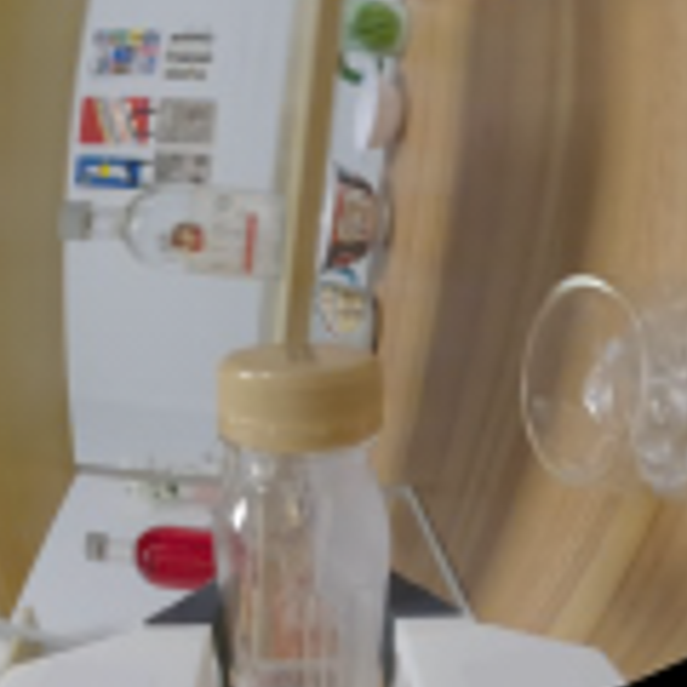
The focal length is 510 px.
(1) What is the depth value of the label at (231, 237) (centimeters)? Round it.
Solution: 19 centimeters
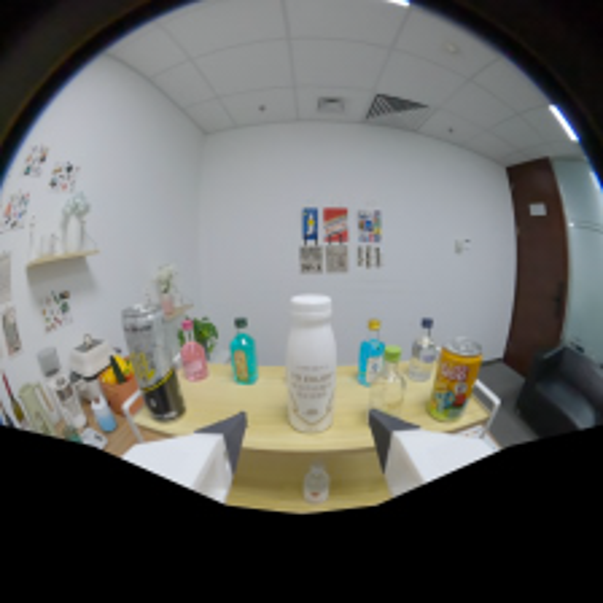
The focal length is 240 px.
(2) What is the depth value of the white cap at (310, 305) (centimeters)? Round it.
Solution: 21 centimeters
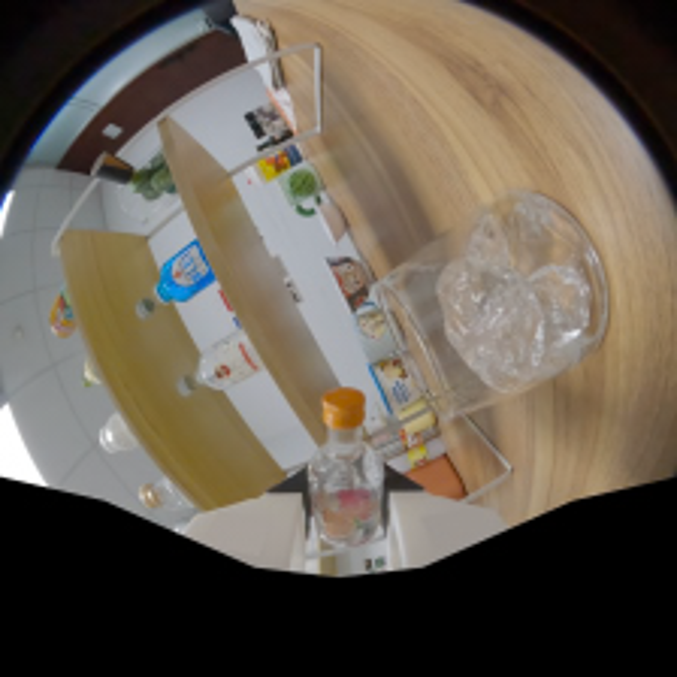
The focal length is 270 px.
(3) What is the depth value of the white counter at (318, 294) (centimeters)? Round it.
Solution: 199 centimeters
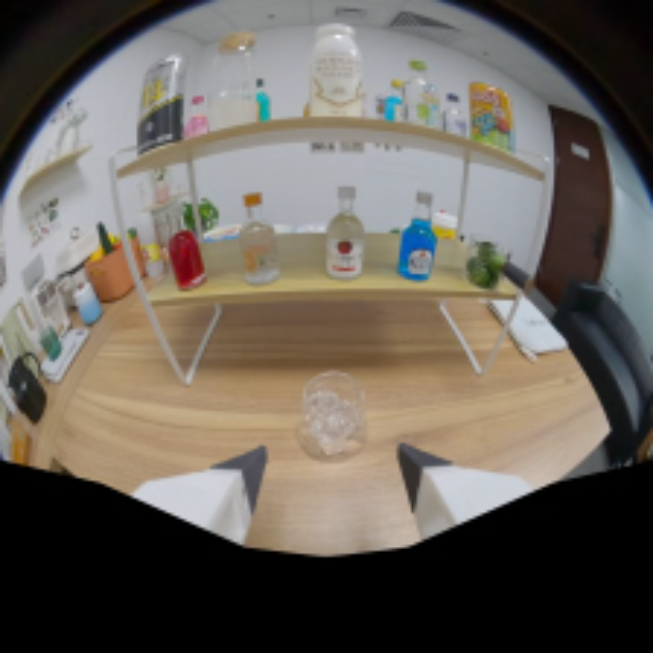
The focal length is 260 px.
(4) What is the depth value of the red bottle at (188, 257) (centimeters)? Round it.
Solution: 25 centimeters
